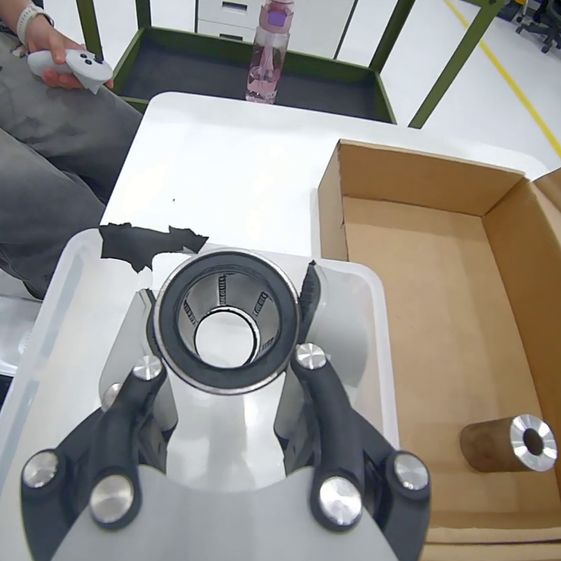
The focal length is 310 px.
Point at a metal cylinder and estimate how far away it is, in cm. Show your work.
Position in the image: (512, 443)
Endpoints: (460, 443), (555, 442)
Apparent span = √((555 − 460)² + (443 − 442)²) = 95 px
Physical span ≈ 6.3 cm
Depth = focal length × physical span ÷ apparent span = 310 × 6.3 ÷ 95 = 20.6 cm
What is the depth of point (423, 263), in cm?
32.0
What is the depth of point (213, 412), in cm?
24.0
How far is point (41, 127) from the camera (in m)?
0.491
